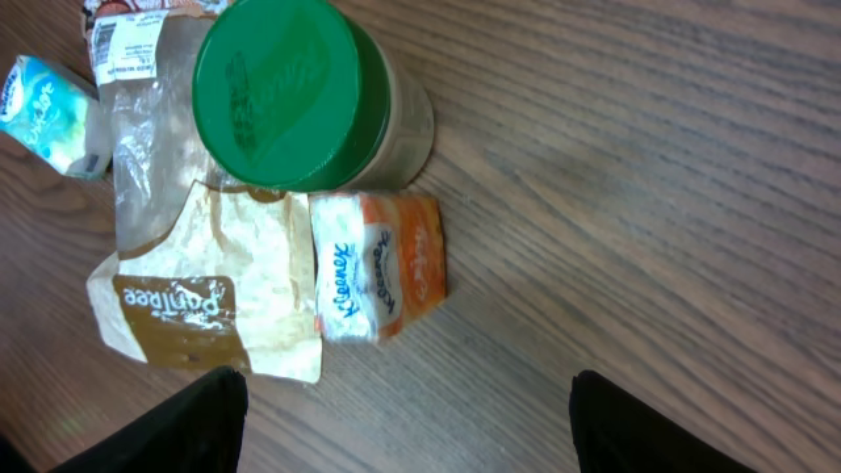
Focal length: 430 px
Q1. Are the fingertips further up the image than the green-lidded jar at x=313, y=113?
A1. no

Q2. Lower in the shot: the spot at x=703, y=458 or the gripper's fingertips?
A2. the spot at x=703, y=458

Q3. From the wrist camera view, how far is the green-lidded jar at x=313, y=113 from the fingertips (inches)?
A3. about 3.5 in

